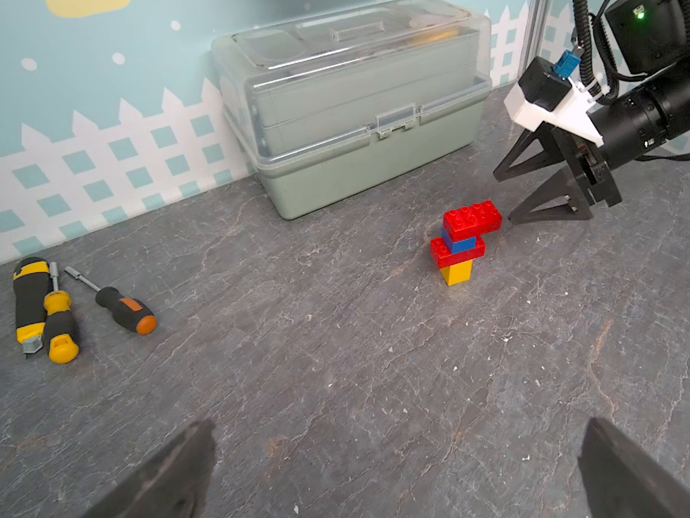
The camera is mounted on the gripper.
(1) Would the gripper still be short of the yellow brick seen at (458,272) after advancing 63 centimeters in the direction it points?
Solution: no
(2) How far sideways must you move the gripper to be aligned with the yellow brick seen at (458,272) (cm)? Tell me briefly.
Solution: About 8.2 centimeters right, I think.
